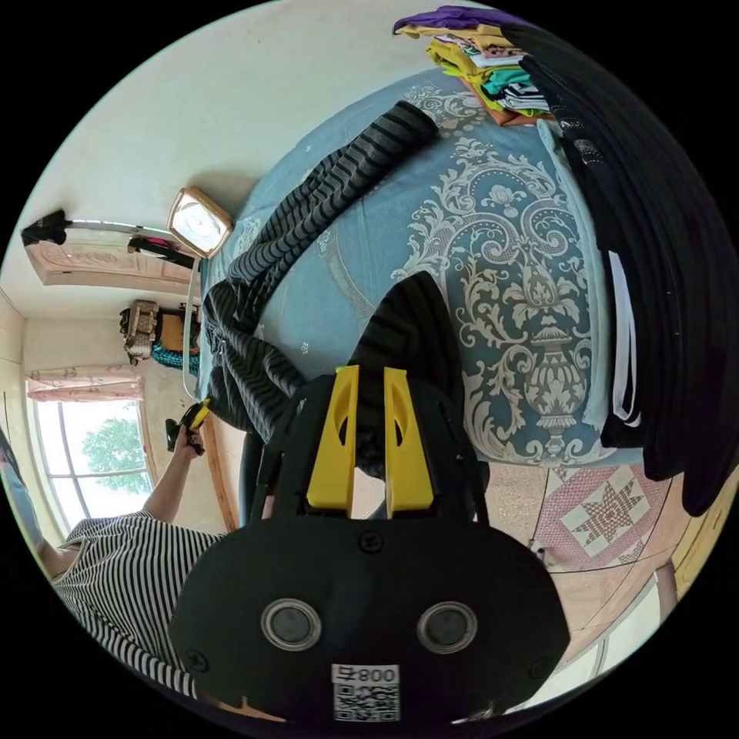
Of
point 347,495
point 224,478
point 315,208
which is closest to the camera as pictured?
point 347,495

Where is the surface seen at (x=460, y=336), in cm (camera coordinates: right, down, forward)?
(8.5, -3.8, 19.3)

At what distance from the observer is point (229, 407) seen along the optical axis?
0.474 metres

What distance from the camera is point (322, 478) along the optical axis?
0.064 meters

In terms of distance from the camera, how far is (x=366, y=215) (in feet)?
0.849

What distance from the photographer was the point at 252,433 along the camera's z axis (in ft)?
1.389

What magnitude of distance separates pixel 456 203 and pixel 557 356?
192 millimetres

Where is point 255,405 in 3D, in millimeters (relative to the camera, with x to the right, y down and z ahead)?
(-209, 52, 357)

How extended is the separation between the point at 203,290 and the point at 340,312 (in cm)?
94.4

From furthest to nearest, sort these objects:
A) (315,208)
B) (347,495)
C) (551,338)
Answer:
(315,208)
(551,338)
(347,495)

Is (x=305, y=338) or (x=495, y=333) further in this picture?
(x=305, y=338)

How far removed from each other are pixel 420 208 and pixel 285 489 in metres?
0.295

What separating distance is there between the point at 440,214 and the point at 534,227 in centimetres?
10.4

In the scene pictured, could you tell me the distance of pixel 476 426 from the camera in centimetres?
18.3

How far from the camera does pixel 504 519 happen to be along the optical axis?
0.520 meters

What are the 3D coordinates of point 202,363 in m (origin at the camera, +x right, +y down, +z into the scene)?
(-0.722, -0.054, 0.759)

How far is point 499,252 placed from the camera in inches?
6.58

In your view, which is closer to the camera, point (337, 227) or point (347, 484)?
point (347, 484)

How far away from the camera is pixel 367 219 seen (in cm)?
25.8

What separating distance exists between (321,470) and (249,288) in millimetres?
521

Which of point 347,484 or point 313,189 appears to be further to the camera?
point 313,189

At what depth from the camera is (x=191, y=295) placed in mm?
744

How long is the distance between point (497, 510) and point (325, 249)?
0.820 m
